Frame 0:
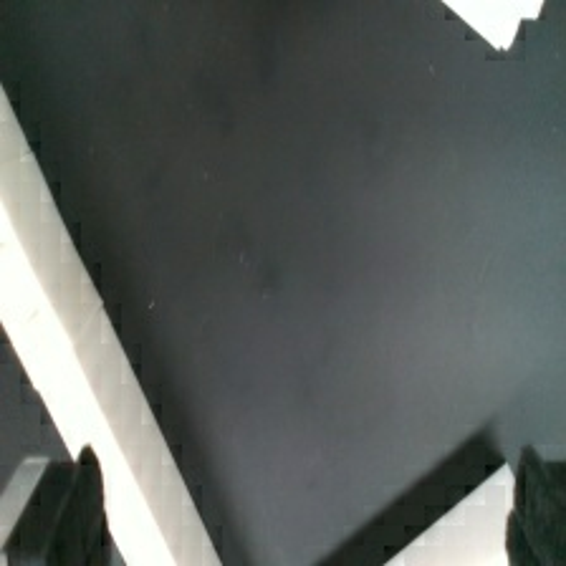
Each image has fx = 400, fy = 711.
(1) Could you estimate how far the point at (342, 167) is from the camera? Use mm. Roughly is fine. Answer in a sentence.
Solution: The camera sees the point at (342, 167) at a depth of 183 millimetres.
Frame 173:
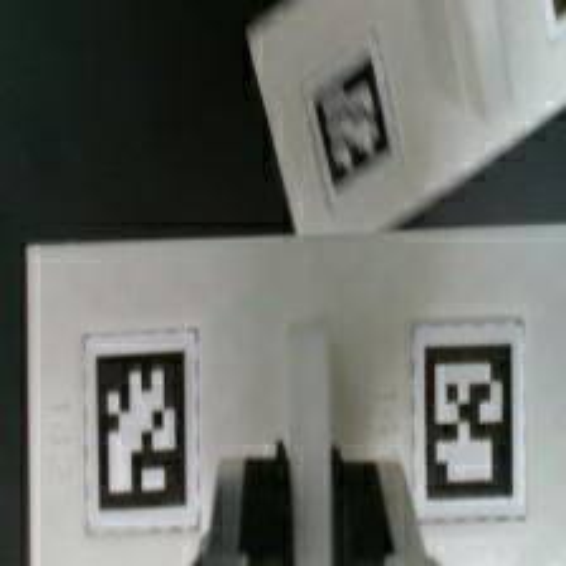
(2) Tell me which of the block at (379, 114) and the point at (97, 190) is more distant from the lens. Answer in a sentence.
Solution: For the block at (379, 114) versus the point at (97, 190), the deeper object is the point at (97, 190).
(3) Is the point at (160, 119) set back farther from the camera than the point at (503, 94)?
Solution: yes
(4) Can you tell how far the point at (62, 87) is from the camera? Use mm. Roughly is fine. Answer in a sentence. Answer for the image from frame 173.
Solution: The distance from the camera to the point at (62, 87) is 150 millimetres.
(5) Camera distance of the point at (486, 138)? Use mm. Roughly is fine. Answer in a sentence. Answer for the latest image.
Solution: The distance from the camera to the point at (486, 138) is 132 millimetres.
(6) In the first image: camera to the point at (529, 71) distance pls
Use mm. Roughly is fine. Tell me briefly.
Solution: The point at (529, 71) sits 173 millimetres from the camera.
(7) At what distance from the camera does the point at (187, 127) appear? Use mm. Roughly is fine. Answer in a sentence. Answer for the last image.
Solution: Measured from the camera, the point at (187, 127) is 149 millimetres away.
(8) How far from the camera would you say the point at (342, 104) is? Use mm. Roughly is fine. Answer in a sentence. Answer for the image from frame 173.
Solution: Looking through the camera, the point at (342, 104) is about 132 millimetres away.
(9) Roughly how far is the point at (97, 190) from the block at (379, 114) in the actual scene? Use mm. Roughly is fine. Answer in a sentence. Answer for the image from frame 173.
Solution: From the point at (97, 190) to the block at (379, 114) it is 107 millimetres.
